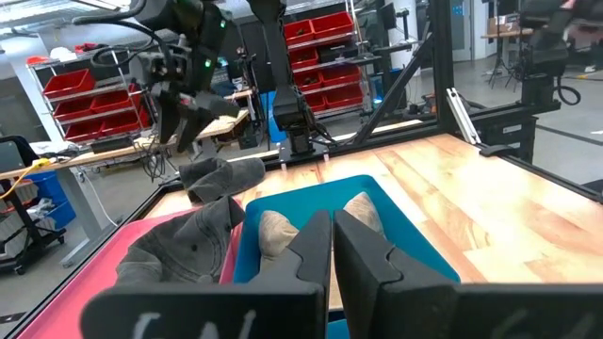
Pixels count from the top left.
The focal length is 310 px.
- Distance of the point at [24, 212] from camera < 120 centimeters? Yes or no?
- no
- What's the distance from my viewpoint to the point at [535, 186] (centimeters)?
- 44.8 centimeters
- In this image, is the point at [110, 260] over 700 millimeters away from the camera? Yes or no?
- no
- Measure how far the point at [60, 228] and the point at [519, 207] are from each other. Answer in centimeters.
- 352.7 centimeters
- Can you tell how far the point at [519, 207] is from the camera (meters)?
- 0.411 meters
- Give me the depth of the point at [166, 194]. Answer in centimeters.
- 76.7 centimeters
